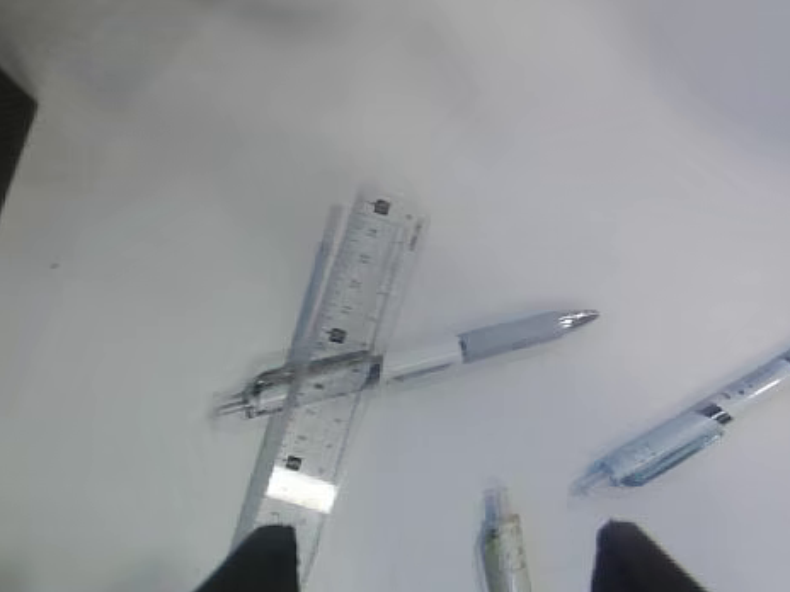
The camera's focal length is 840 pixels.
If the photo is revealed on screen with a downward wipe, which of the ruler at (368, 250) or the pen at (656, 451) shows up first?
The ruler.

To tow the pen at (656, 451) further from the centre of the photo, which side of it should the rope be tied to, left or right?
Right.

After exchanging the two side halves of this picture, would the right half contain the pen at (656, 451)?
No.

